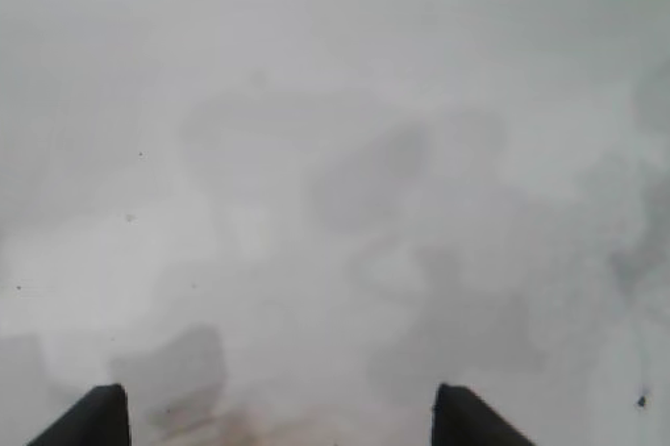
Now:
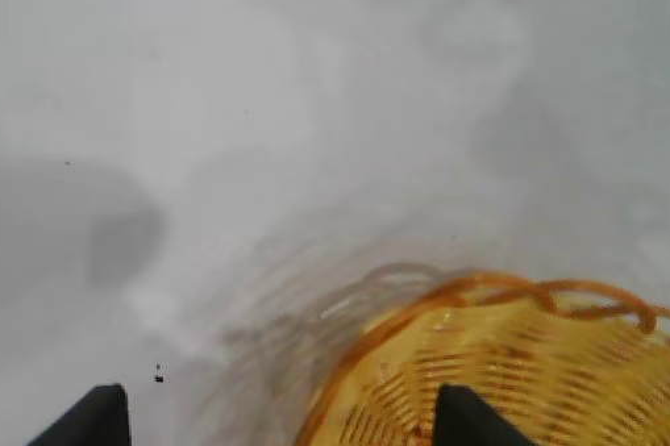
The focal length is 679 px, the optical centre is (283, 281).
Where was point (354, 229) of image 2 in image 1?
[253, 417]
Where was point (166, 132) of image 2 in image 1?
[116, 288]
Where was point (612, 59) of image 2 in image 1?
[492, 334]
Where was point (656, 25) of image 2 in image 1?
[529, 318]
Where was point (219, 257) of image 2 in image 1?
hidden
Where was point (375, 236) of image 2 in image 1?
[269, 428]
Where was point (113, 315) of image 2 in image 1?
[9, 440]
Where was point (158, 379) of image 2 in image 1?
out of view
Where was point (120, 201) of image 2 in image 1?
[53, 337]
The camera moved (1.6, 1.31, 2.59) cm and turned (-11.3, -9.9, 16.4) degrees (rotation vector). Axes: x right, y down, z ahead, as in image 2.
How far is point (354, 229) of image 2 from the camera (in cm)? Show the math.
Match in image 1: (253, 417)
Lens distortion: small
With the camera's turn undone = (253, 417) rotated by (11.3, 9.9, -16.4) degrees = (389, 270)
Parallax in y = 270 − 229 = 41 px
Pixels from centre = 270 − 281 = -11 px
Depth = (focal length × move down − pixels from centre × move ahead) / parallax = (679 × 1.31 − (-11) × 2.59) / 41 = (889.49 − (-28.49)) / 41 = 917.98 / 41 = 22.4 cm
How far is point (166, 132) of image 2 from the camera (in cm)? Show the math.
Match in image 1: (116, 288)
Lens distortion: small
With the camera's turn undone = (116, 288) rotated by (11.3, 9.9, -16.4) degrees = (224, 186)
Parallax in x = 224 − 166 = 58 px
Pixels from centre = 224 − 283 = -59 px
Depth = (focal length × move right − pixels from centre × move ahead) / parallax = (679 × 1.6 − (-59) × 2.59) / 58 = (1086.4 − (-152.81)) / 58 = 1239.21 / 58 = 21.4 cm
